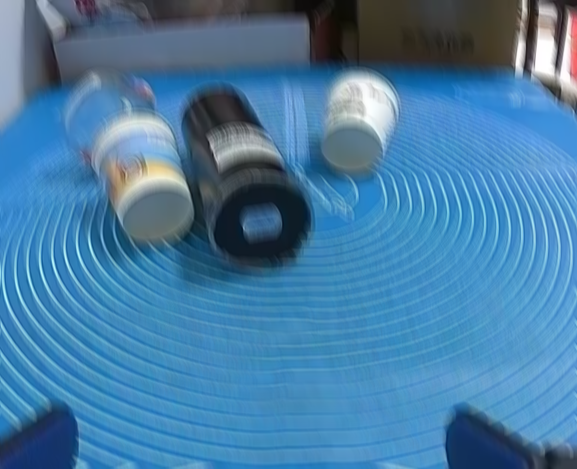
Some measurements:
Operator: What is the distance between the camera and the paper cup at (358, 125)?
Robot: Roughly 0.447 meters.
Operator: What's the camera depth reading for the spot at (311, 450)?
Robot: Roughly 0.251 meters.
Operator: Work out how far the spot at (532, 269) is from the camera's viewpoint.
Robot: Roughly 0.363 meters.
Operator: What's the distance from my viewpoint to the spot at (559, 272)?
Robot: Roughly 0.360 meters.
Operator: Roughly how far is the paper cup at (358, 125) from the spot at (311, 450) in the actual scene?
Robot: Roughly 0.277 meters.
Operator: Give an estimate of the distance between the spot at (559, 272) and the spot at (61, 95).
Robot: Roughly 0.637 meters.
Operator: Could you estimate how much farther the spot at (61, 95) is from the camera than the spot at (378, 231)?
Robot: Roughly 0.296 meters.
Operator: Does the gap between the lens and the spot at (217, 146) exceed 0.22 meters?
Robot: Yes.
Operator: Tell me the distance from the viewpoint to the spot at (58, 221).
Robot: Roughly 0.428 meters.
